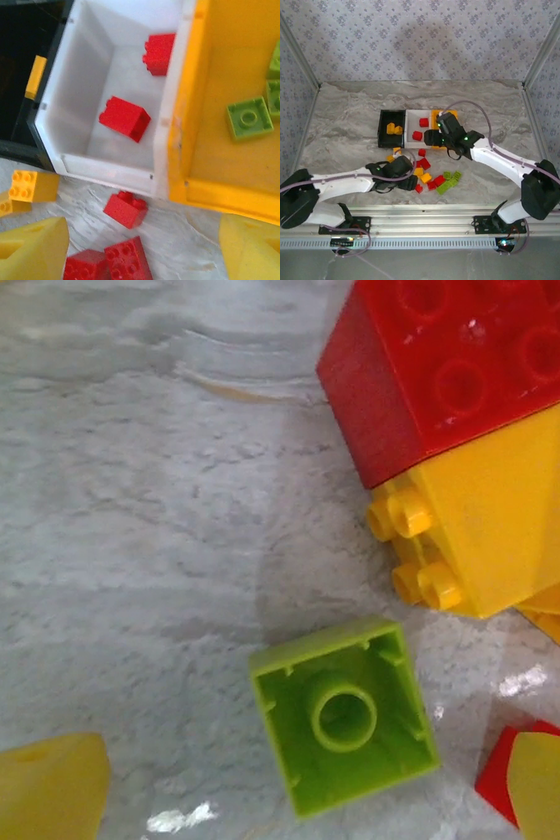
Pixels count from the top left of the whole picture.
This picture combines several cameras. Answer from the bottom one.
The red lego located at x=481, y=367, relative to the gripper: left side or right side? right
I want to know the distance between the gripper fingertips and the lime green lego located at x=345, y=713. about 1.8 cm
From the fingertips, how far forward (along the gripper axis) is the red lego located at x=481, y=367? about 2.1 cm
